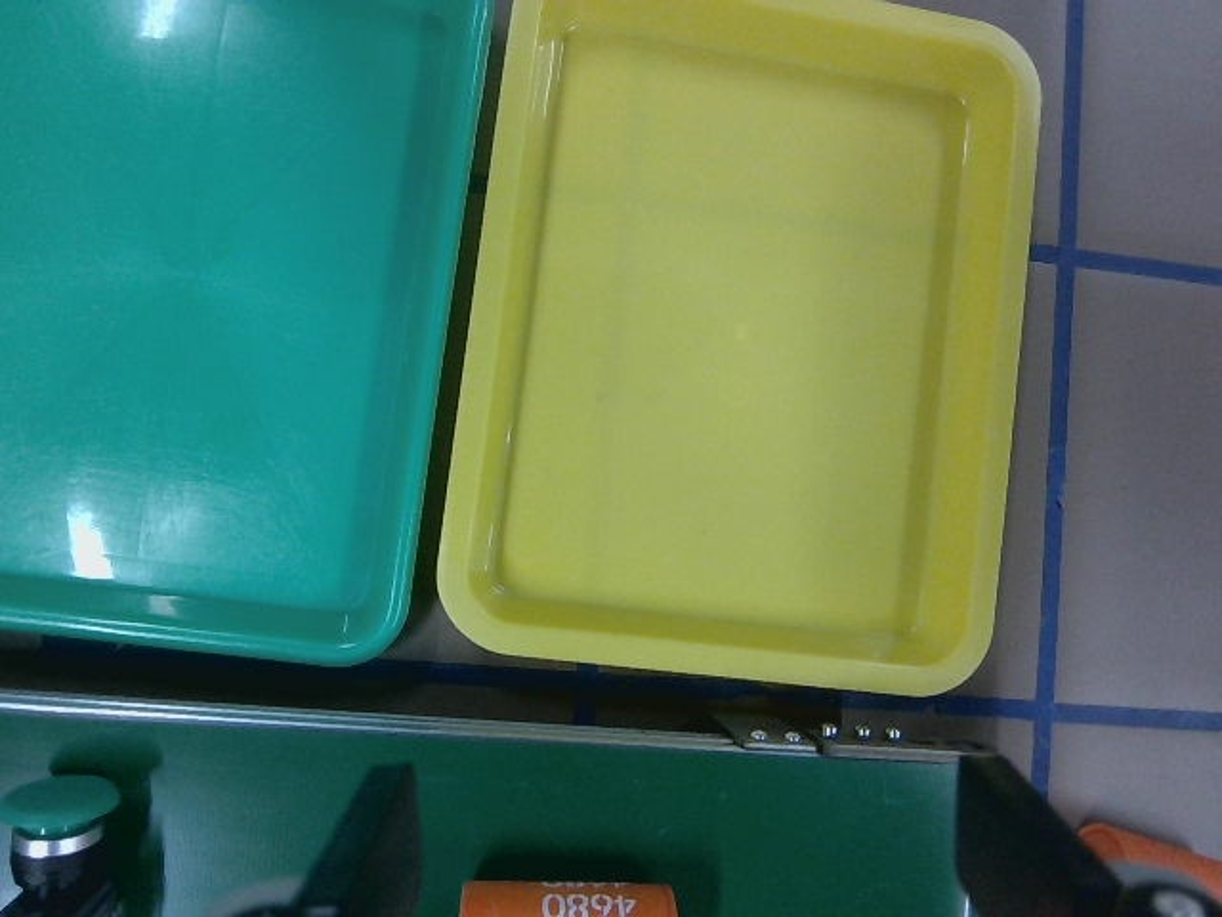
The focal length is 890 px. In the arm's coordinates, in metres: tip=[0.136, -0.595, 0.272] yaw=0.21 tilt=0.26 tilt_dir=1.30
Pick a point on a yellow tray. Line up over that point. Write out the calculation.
Yellow tray: at (732, 447)
Spot straight below the gripper: (579, 650)
Offset right in the image ≈ 0.078 m
Offset up in the image ≈ 0.095 m
Image right, in the arm's axes = (cos(yaw), sin(yaw)) = (cos(0.21), sin(0.21)) = (0.978, 0.208)
Image up, in the arm's axes = (-sin(yaw), cos(yaw)) = (-0.208, 0.978)
Move = offset right × image right + offset up × image up = 0.078 × (0.978, 0.208) + 0.095 × (-0.208, 0.978) = (0.057, 0.109) m
Target = tip + move = (0.136, -0.595) + (0.057, 0.109) = (0.193, -0.486) m
Length of the move = √(0.057² + 0.109²) = 0.123 m
Already lined up (within 0.02 m)? 0.123 ≥ 0.02, so no
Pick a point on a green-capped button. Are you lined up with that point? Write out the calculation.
Green-capped button: at (58, 807)
Spot straight below the gripper: (579, 650)
Offset right in the image ≈ -0.198 m
Offset up in the image ≈ -0.047 m
Image right, in the arm's axes = (cos(yaw), sin(yaw)) = (cos(0.21), sin(0.21)) = (0.978, 0.208)
Image up, in the arm's axes = (-sin(yaw), cos(yaw)) = (-0.208, 0.978)
Move = offset right × image right + offset up × image up = -0.198 × (0.978, 0.208) + (-0.047) × (-0.208, 0.978) = (-0.184, -0.087) m
Target = tip + move = (0.136, -0.595) + (-0.184, -0.087) = (-0.048, -0.682) m
Length of the move = √((-0.184)² + (-0.087)²) = 0.204 m
Lined up (within 0.02 m)? 0.204 ≥ 0.02, so no
